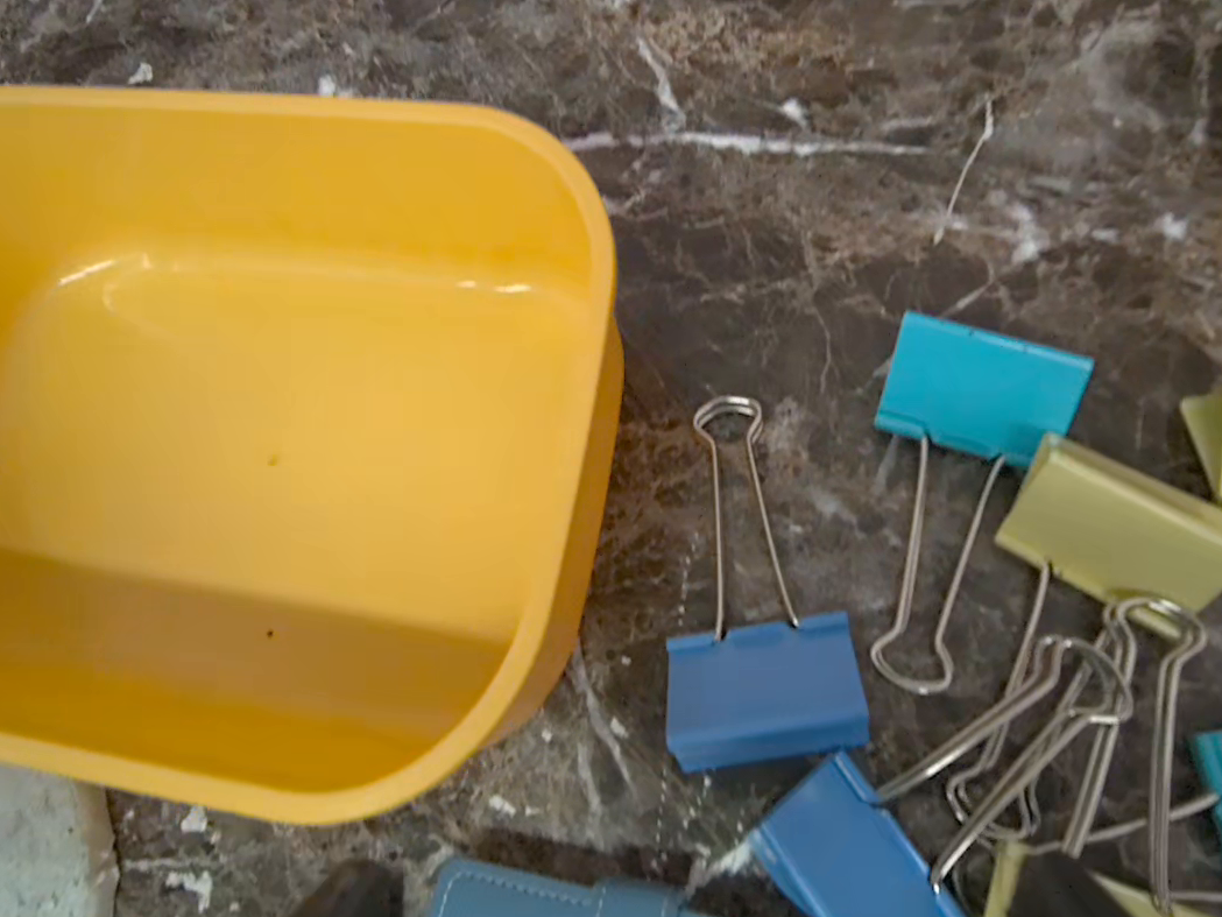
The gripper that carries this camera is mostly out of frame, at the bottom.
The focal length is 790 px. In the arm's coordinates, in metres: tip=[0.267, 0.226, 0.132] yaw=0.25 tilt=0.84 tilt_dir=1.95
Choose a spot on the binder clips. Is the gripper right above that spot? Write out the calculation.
Binder clips: at (1129, 529)
Where the gripper would land: (756, 844)
Gap right in the picture: about 0.095 m
Gap up in the picture: about 0.068 m
Picture right, in the arm's axes = (cos(yaw), sin(yaw)) = (cos(0.25), sin(0.25)) = (0.969, 0.247)
Picture up, in the arm's axes = (-sin(yaw), cos(yaw)) = (-0.247, 0.969)
Move = gap right * picture right + gap up * picture up = 0.095 * (0.969, 0.247) + 0.068 * (-0.247, 0.969) = (0.075, 0.089) m
Target = tip + move = (0.267, 0.226) + (0.075, 0.089) = (0.342, 0.315) m
Distance to move = sqrt(0.075^2 + 0.089^2) = 0.116 m
Lined up (within 0.02 m)? 0.116 >= 0.02, so no
